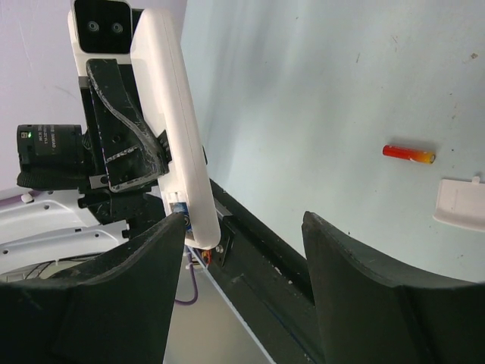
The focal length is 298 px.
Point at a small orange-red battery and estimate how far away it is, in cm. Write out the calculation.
Pixel: (408, 154)
Edge pixels: (382, 151), (435, 157)
Apparent size = √((435 − 382)² + (157 − 151)²) = 53 px
Physical size ≈ 4.4 cm
Distance = focal length × physical size ÷ apparent size = 298 × 4.4 ÷ 53 = 24.7 cm
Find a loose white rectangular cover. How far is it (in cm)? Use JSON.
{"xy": [462, 206], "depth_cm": 23.3}
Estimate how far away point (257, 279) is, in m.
0.44
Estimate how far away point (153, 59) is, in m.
0.15
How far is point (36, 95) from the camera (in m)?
0.59
